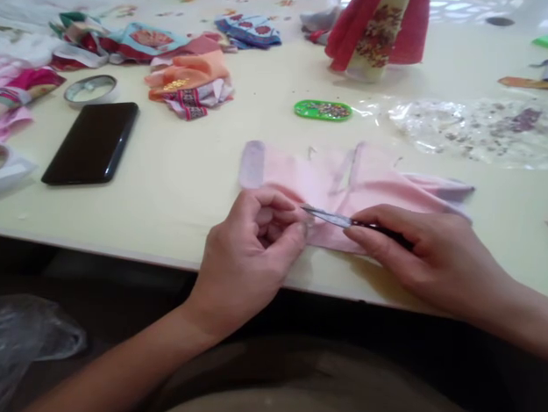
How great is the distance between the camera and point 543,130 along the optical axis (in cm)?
32.7

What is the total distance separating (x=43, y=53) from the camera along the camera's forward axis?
16.22 inches

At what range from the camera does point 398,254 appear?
0.202m

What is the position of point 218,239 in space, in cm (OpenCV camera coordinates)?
(-4.0, 3.0, 20.4)

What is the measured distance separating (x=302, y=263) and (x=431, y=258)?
0.108 meters

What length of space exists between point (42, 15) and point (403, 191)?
2.653 ft

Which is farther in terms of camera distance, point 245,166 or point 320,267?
point 245,166

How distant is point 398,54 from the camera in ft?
1.180

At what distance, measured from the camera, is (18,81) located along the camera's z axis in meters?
0.370

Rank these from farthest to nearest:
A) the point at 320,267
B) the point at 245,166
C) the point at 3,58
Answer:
1. the point at 3,58
2. the point at 245,166
3. the point at 320,267

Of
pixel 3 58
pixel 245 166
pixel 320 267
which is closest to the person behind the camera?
pixel 320 267

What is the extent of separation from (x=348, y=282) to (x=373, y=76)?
0.371m

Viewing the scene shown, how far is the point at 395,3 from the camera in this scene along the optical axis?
274 mm

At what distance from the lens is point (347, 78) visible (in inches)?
15.49

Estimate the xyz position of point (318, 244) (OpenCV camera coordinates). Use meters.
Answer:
(0.041, 0.046, 0.268)

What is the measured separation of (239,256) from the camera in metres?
0.198

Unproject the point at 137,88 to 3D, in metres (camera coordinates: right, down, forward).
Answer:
(-0.216, -0.242, 0.392)

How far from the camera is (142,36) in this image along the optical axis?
0.420m

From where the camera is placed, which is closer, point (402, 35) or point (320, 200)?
point (320, 200)

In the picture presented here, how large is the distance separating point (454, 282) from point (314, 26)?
0.574 meters

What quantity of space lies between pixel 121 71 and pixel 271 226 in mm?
454

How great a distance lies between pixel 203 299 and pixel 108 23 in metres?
0.754
